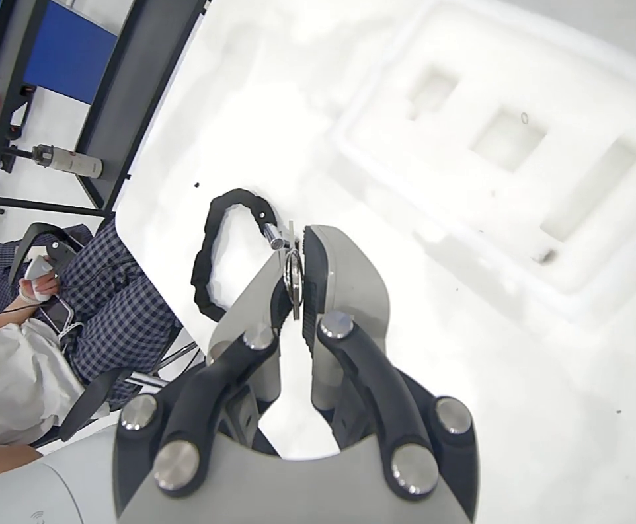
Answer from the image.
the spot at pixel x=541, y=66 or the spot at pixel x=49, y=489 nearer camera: the spot at pixel x=541, y=66
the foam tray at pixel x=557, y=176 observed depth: 11 inches
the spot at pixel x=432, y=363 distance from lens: 14 inches
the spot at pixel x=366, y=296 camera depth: 4 inches
